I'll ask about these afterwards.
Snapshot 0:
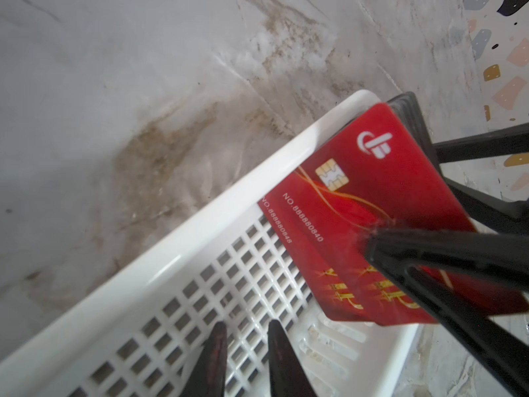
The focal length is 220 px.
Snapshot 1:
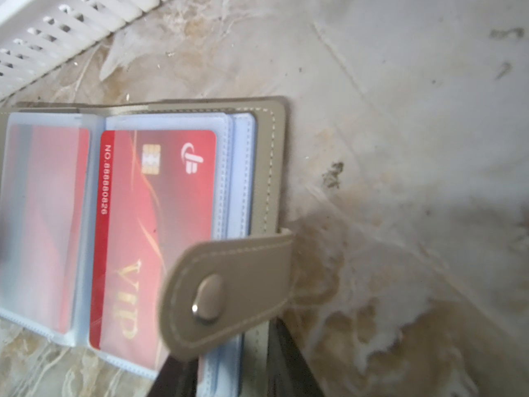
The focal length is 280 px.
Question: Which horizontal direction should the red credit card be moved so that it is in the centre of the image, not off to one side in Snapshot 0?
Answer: Left

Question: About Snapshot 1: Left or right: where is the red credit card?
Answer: Left

